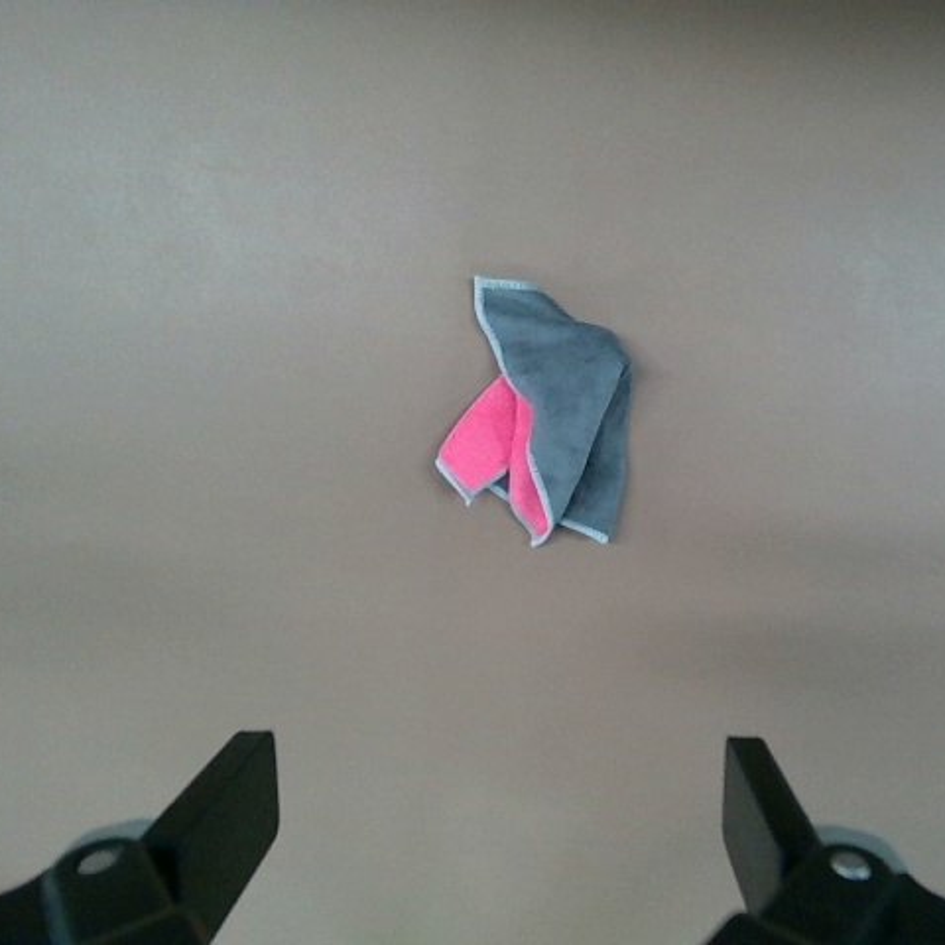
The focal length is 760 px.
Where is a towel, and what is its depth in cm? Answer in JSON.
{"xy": [538, 441], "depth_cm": 53.6}
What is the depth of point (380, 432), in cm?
56.7
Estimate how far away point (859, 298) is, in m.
0.554
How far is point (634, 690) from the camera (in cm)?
60.3
